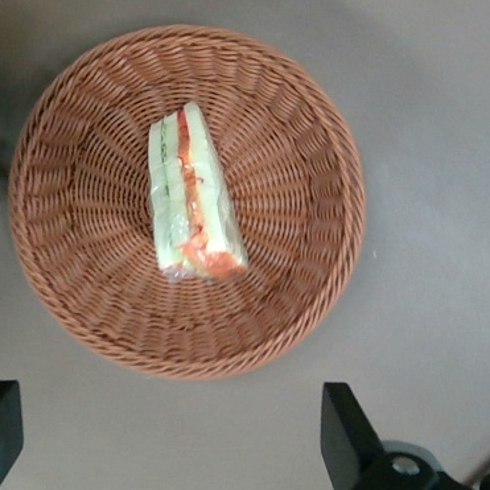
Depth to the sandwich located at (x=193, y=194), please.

Around 367 millimeters

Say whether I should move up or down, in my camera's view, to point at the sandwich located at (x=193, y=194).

Up

